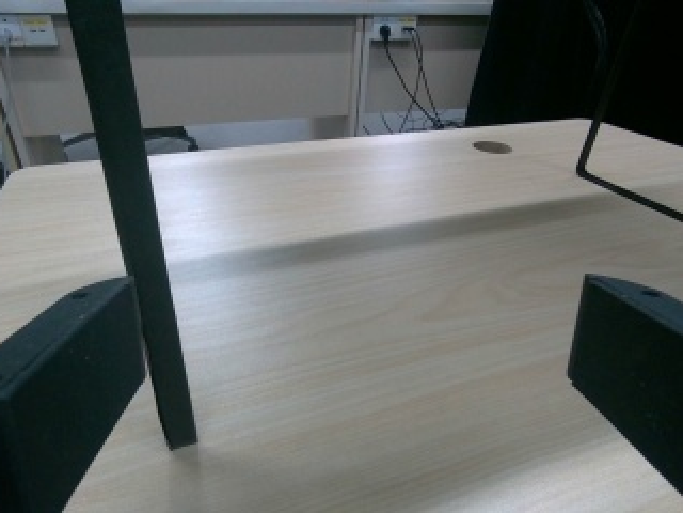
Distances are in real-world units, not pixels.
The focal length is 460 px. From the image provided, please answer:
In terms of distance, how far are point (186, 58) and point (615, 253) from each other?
4.734 feet

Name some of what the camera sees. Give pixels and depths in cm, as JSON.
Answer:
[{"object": "black shelf leg", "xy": [133, 225], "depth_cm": 12.9}]

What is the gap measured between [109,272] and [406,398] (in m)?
0.193

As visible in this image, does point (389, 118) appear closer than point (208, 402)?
No

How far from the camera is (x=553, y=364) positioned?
0.226 metres

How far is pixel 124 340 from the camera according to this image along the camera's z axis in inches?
3.27

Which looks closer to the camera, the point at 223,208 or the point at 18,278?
the point at 18,278

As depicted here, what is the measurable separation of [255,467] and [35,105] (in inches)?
62.38

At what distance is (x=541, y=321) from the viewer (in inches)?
10.05

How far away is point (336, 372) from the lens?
214 mm

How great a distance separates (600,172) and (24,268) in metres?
0.496

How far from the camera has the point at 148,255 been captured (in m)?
0.128

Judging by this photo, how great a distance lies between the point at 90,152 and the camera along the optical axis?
6.459 feet

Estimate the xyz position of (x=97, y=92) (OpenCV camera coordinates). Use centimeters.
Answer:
(-6.0, -4.0, 11.0)

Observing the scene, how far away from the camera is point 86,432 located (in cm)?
7.0

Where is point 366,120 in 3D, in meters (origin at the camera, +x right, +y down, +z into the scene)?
(0.098, -0.558, 1.913)

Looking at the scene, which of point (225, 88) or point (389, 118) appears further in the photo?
point (389, 118)

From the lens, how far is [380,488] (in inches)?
6.54
